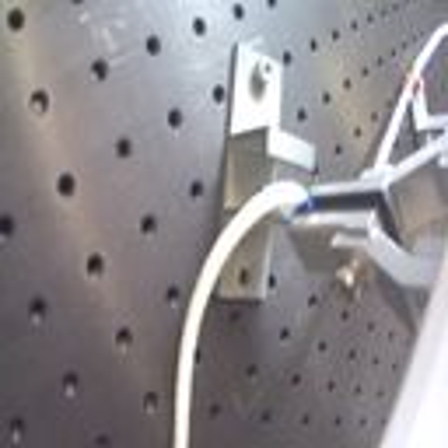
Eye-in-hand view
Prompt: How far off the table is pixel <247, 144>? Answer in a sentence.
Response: It's 1.5cm up.

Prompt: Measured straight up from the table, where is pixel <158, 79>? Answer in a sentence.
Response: Its height is 0.0cm.

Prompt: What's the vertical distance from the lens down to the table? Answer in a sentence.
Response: It's 13.2cm up.

